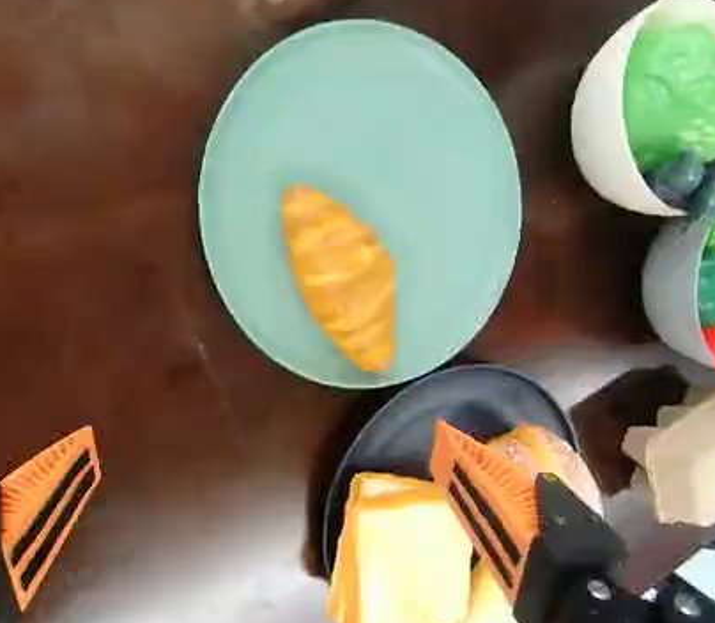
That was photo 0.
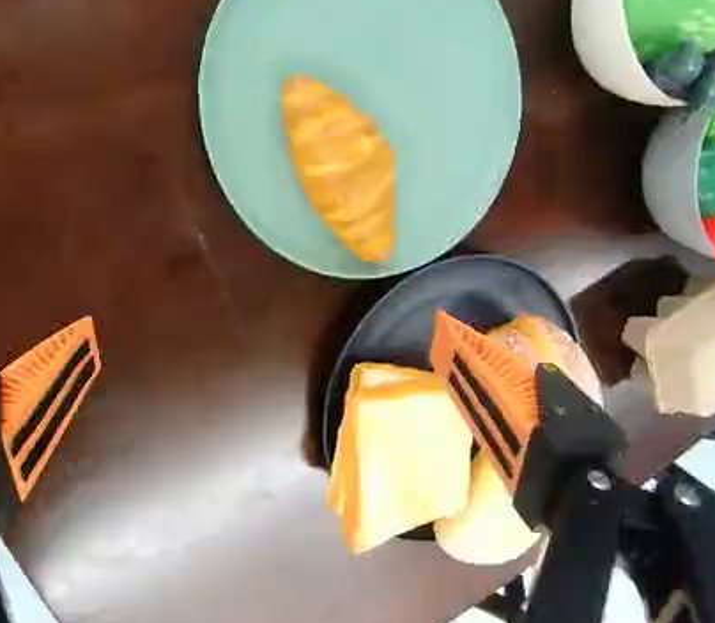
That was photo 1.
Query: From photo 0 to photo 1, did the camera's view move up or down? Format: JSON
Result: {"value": "down"}
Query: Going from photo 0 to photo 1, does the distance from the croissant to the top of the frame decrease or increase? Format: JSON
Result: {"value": "decrease"}
